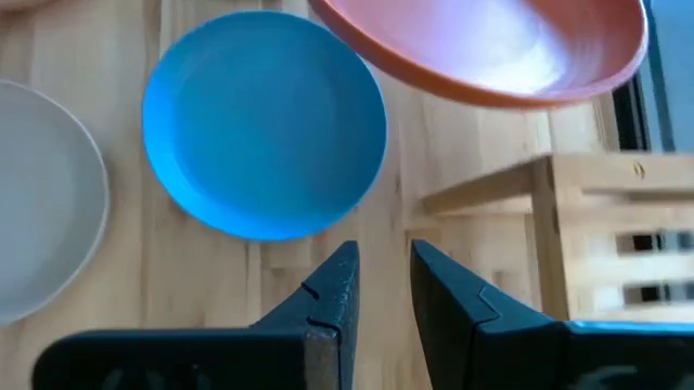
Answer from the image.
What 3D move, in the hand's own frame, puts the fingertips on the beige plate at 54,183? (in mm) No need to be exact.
246mm to the left, 31mm down, 163mm forward.
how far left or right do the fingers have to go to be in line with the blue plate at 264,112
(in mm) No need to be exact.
92mm to the left.
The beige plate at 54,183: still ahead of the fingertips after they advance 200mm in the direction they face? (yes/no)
No.
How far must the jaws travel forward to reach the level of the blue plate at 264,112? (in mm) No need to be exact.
Roughly 228mm.
